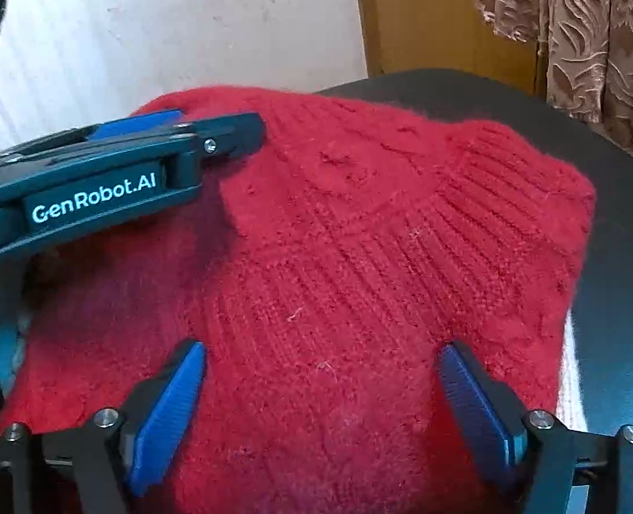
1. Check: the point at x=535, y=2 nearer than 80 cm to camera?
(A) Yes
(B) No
(A) Yes
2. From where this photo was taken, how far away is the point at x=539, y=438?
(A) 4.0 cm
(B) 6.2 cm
(B) 6.2 cm
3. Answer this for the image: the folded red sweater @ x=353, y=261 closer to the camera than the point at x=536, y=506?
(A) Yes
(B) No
(B) No
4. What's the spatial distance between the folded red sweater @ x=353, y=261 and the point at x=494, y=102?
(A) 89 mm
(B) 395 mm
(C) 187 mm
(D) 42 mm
(B) 395 mm
